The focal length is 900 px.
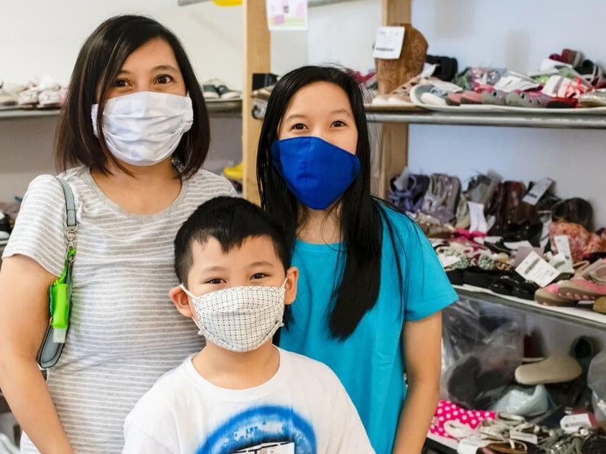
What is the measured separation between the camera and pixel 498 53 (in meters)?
3.36

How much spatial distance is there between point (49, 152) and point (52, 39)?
0.50 meters

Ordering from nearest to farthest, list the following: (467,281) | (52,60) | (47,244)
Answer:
(47,244) < (467,281) < (52,60)

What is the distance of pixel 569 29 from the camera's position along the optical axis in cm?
309

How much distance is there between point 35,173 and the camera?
391 cm

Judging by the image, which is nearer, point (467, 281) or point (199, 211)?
point (199, 211)

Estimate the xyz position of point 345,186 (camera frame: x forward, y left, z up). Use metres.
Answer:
(1.68, -0.08, 0.07)

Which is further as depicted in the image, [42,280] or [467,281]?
[467,281]

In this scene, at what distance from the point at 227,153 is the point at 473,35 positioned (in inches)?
54.8

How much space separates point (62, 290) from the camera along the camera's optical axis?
4.93 ft

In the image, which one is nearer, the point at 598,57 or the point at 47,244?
the point at 47,244

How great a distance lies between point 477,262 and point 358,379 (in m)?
1.34

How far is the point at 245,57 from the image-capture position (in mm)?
3421

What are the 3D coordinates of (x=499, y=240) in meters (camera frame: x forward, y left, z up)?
(3.08, -0.66, -0.05)

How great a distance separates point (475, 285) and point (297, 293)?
50.8 inches

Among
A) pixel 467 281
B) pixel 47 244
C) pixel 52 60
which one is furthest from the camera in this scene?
pixel 52 60

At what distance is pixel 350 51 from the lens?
13.4ft

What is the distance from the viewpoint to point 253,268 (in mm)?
1476

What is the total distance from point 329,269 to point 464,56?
81.0 inches

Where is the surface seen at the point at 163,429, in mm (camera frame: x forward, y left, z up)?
(1427, 226, -328)

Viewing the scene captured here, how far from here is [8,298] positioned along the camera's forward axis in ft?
4.89

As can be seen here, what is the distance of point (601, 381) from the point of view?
9.21 feet

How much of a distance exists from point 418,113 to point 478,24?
2.03 ft
